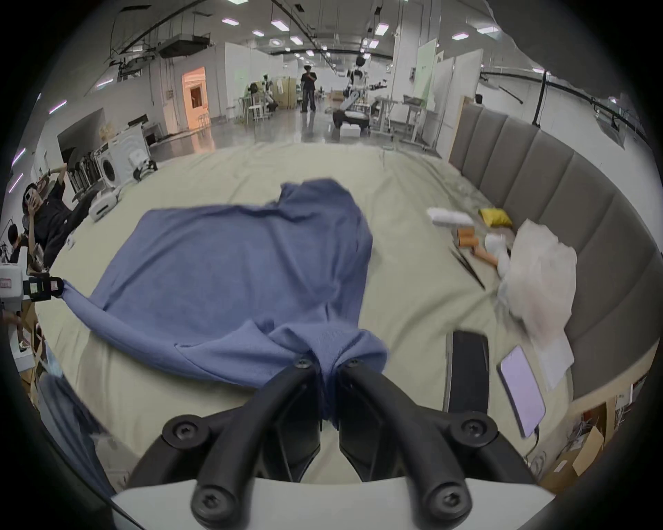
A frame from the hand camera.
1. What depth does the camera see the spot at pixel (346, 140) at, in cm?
It's roughly 265.1 cm from the lens.
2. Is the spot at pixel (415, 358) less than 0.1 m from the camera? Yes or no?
no
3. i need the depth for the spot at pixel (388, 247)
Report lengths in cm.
I'd estimate 37.5 cm.
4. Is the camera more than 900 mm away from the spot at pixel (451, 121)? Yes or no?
yes
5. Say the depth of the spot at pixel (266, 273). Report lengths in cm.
It's about 32.0 cm away.
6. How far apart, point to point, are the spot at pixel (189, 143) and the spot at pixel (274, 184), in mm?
Best guess: 4957 mm.
